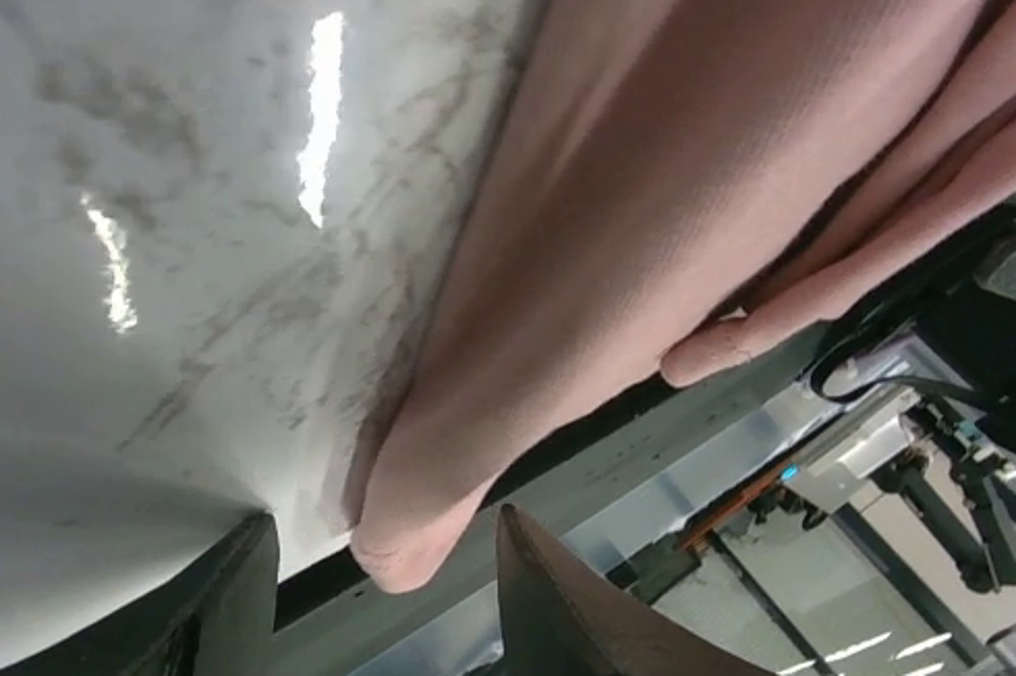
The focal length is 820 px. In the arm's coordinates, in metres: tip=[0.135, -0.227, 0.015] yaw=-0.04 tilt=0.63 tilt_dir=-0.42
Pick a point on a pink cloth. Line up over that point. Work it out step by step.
Pink cloth: pixel (724, 75)
Where the gripper would land: (374, 519)
Gap right in the image ≈ 0.037 m
Gap up in the image ≈ 0.087 m
Image right, in the arm's axes = (cos(yaw), sin(yaw)) = (cos(-0.04), sin(-0.04)) = (0.999, -0.040)
Image up, in the arm's axes = (-sin(yaw), cos(yaw)) = (0.040, 0.999)
Move = gap right × image right + gap up × image up = 0.037 × (0.999, -0.040) + 0.087 × (0.040, 0.999) = (0.040, 0.085) m
New position = tip + move = (0.135, -0.227) + (0.040, 0.085) = (0.175, -0.142) m
Distance to move = √(0.040² + 0.085²) = 0.094 m
Lined up before moving (within 0.02 m)? 0.094 ≥ 0.02, so no
